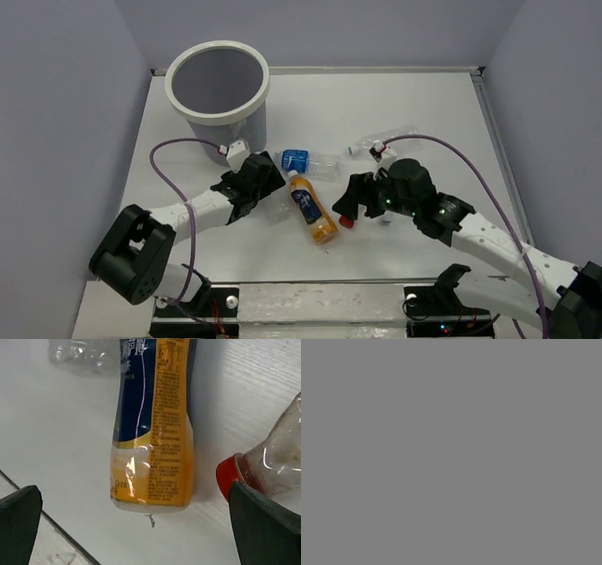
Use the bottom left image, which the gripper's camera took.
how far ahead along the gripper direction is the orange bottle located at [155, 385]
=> Looks like 0.107 metres.
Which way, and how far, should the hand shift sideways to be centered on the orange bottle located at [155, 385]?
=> That's 0.012 metres to the right.
